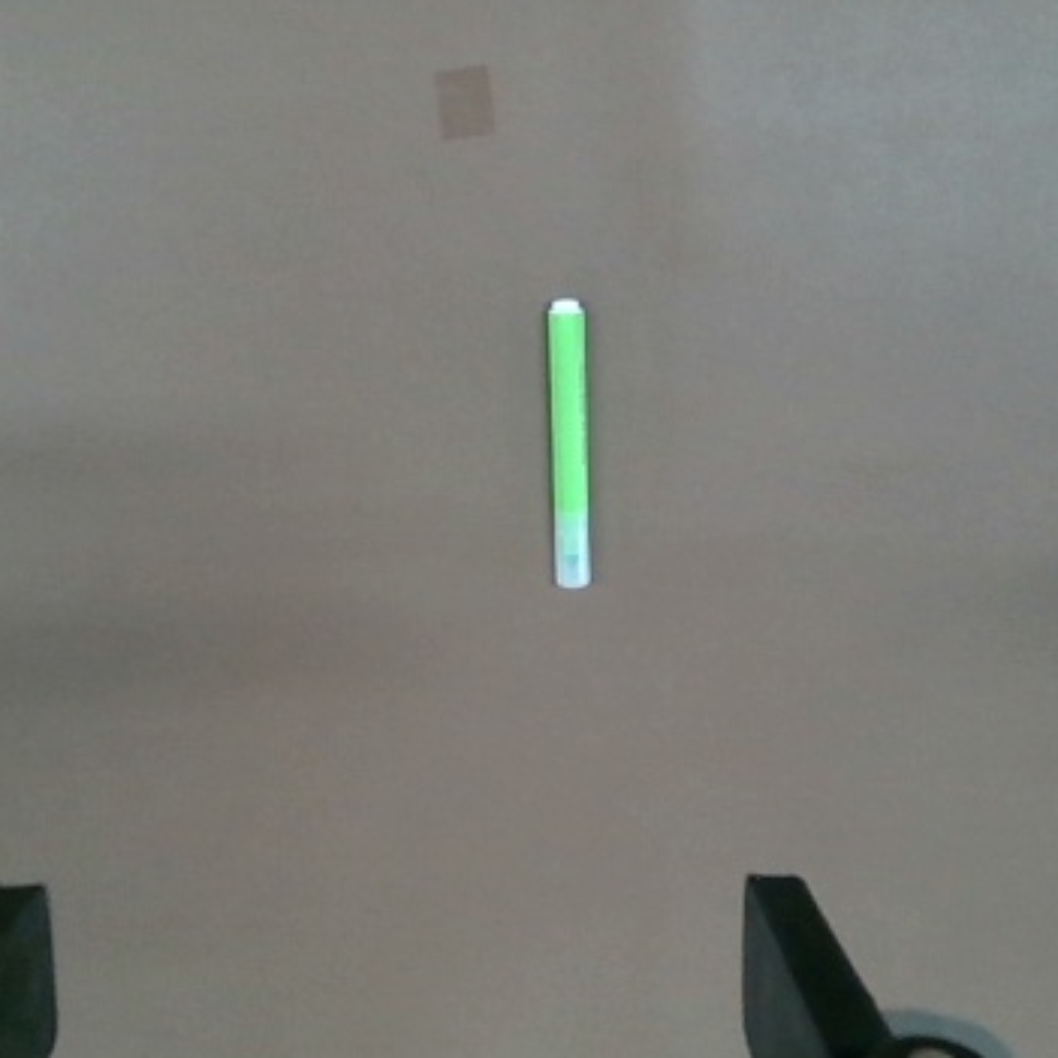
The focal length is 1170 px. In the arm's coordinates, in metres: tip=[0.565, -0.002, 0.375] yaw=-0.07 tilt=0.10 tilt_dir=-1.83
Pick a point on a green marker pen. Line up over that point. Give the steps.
Green marker pen: at (565, 318)
Where the gripper would land: (468, 443)
Error right in the picture ≈ 0.045 m
Error up in the picture ≈ 0.056 m
Picture right, in the arm's axes = (cos(yaw), sin(yaw)) = (cos(-0.07), sin(-0.07)) = (0.998, -0.070)
Picture up, in the arm's axes = (-sin(yaw), cos(yaw)) = (0.070, 0.998)
Move = error right × picture right + error up × picture up = 0.045 × (0.998, -0.070) + 0.056 × (0.070, 0.998) = (0.049, 0.053) m
Target = tip + move = (0.565, -0.002) + (0.049, 0.053) = (0.614, 0.051) m
Length of the move = √(0.049² + 0.053²) = 0.072 m
Lined up before the move (within 0.02 m)? 0.072 ≥ 0.02, so no
